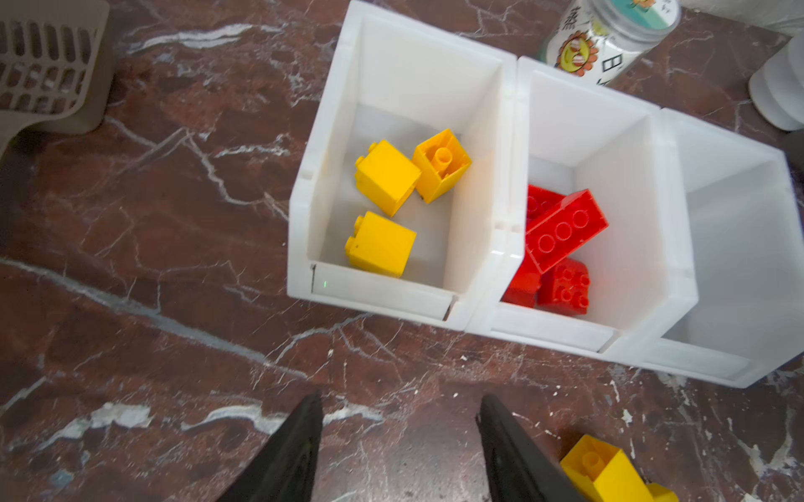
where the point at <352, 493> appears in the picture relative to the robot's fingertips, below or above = below
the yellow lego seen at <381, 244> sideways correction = 1.3 centimeters to the left
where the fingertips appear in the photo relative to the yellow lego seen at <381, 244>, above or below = below
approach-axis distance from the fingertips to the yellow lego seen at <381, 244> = 11.1 centimeters
